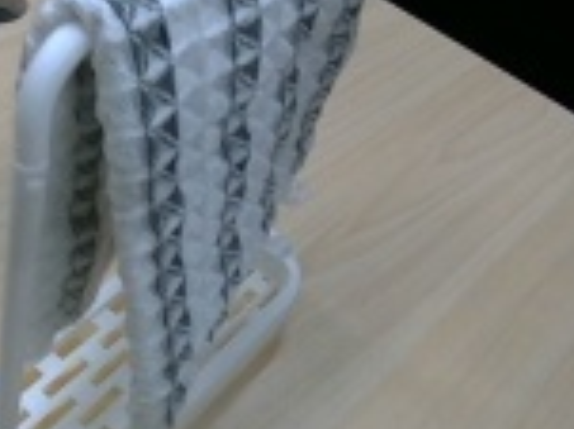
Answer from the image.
<question>Do you think the surface at (39, 400) or the striped white cloth @ (237, 119) is closer to the camera?</question>
<answer>The striped white cloth @ (237, 119).</answer>
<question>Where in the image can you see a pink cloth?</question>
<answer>Can't see any pink cloth.</answer>
<question>In terms of distance to the camera, which is greater: the surface at (112, 411) or the surface at (256, 20)?</question>
<answer>The surface at (112, 411).</answer>
